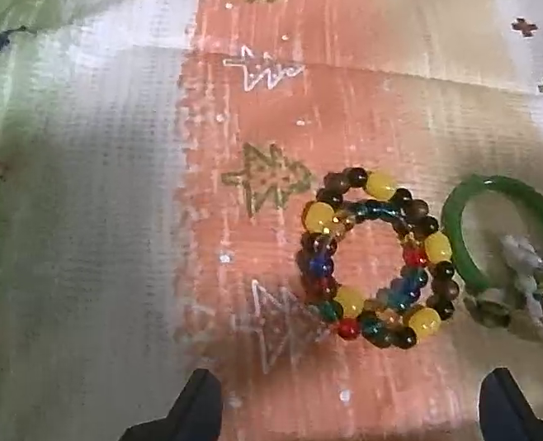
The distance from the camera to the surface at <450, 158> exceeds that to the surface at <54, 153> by 4.0 cm.
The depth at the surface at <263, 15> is 28.0 cm.
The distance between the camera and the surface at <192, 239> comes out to 21.3 cm.
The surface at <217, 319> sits 19.8 cm from the camera.
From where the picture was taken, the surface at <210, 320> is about 19.7 cm away.
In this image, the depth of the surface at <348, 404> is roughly 19.1 cm.
